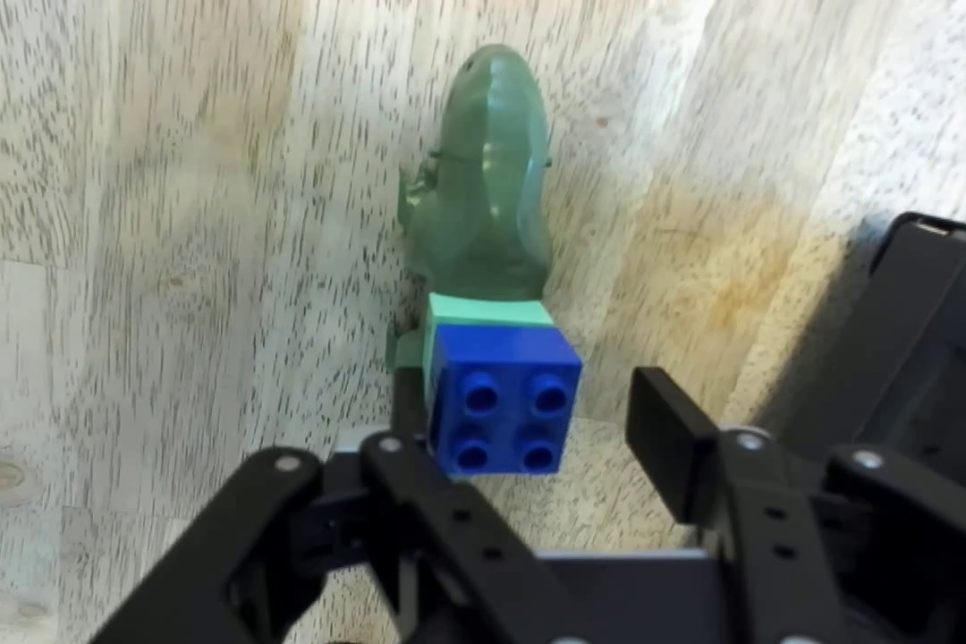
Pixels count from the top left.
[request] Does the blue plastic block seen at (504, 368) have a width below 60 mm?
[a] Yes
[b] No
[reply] [a]
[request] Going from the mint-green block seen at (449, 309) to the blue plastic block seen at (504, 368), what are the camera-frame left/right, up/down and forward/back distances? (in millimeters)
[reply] 11 mm right; 14 mm down; 25 mm back
